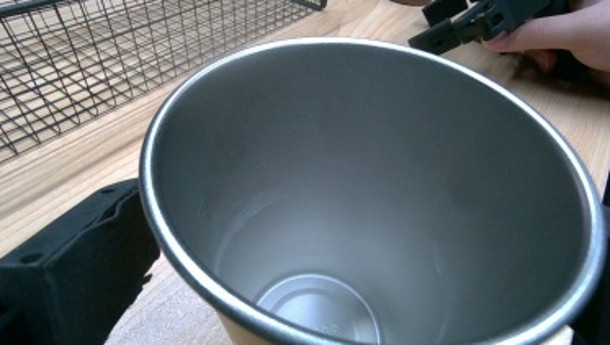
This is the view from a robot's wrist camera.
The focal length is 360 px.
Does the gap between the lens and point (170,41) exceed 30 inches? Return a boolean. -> false
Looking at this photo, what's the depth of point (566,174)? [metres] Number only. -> 0.063
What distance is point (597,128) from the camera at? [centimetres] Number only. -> 27.8
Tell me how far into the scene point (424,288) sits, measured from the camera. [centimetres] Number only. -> 10.5
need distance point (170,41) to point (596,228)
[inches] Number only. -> 13.1
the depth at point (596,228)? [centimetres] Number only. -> 5.6
